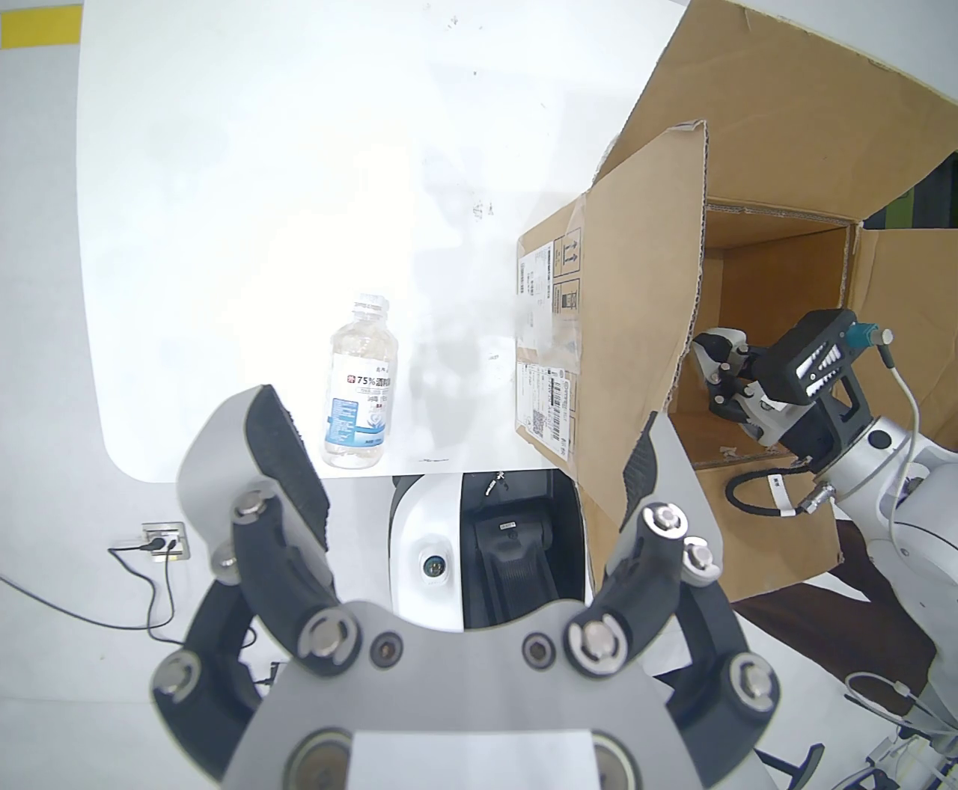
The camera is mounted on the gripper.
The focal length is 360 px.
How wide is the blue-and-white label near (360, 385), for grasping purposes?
0.059 meters.

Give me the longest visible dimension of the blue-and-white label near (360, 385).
0.089 meters.

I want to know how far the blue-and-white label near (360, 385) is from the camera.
0.353 meters.

